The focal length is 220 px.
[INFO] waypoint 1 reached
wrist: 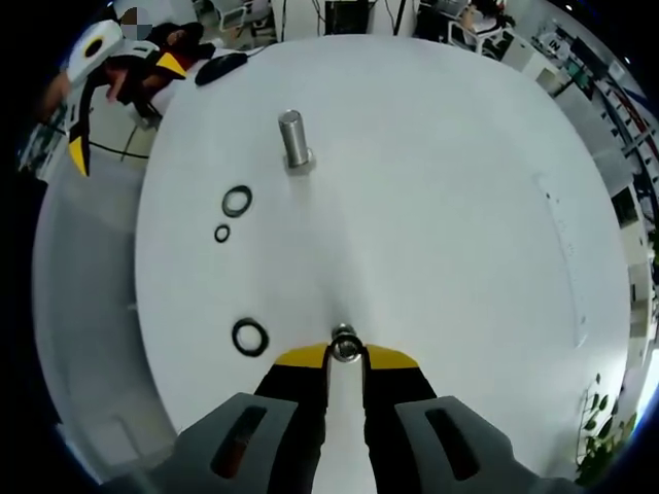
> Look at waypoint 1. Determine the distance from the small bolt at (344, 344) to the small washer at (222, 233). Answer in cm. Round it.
About 15 cm.
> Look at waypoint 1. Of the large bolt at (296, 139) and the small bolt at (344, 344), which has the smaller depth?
The nearer one is the small bolt.
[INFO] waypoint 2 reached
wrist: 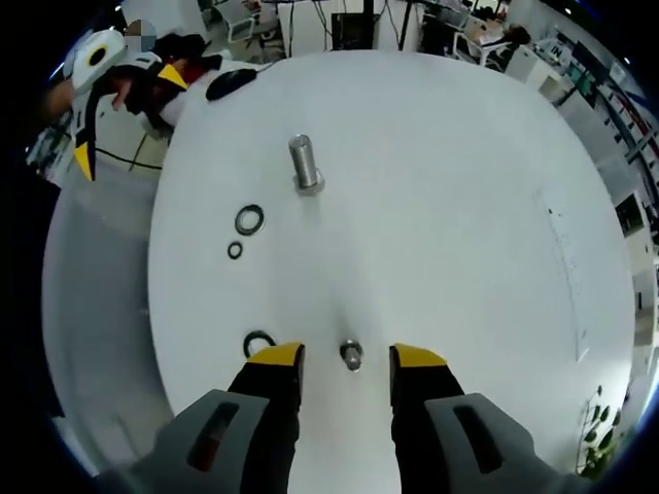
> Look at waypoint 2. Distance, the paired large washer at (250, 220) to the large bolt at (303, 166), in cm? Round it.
Close to 8 cm.
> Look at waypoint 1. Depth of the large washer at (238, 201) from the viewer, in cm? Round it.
Somewhere near 20 cm.
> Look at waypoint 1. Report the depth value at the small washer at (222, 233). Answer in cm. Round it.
Roughly 19 cm from the viewpoint.
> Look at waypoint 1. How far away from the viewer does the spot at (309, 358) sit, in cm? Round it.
Around 9 cm.
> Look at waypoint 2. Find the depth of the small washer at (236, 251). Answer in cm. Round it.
Approximately 20 cm.
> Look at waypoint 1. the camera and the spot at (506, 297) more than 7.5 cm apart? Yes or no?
Yes
